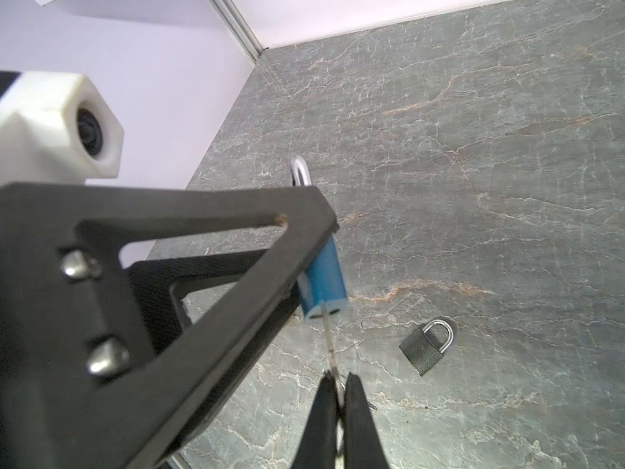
If columns are counted from the image's left edge, is the dark grey padlock at x=418, y=348's column number minus the blue padlock at x=321, y=282's negative or positive?
positive
Would the dark grey padlock at x=418, y=348 be in the half of this photo touching the neighbouring image if the neighbour went on the left?
no
